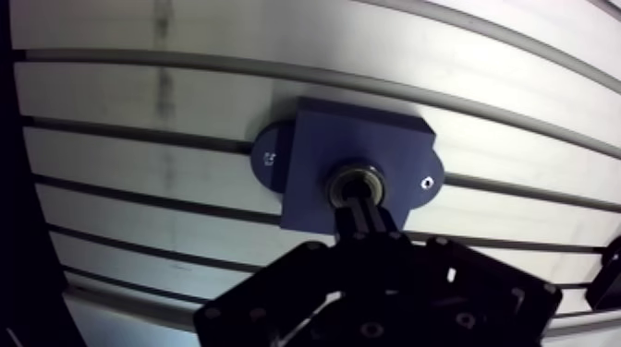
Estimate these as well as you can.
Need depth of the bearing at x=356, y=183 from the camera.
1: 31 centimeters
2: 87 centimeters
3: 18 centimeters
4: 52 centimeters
3
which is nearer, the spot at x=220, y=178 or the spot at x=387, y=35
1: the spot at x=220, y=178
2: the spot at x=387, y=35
2
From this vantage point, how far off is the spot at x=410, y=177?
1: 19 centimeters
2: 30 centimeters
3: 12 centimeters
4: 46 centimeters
1
